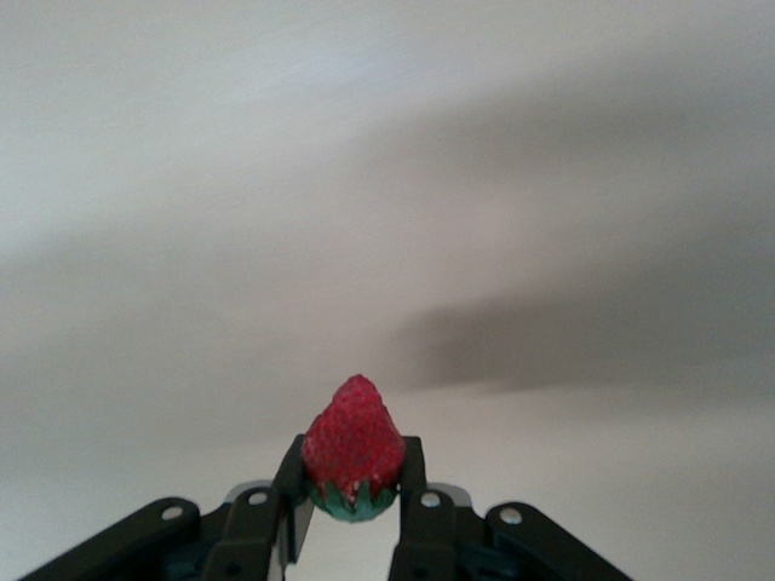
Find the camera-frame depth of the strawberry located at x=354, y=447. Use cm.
13.3 cm

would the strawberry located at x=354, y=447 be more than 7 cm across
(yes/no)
No

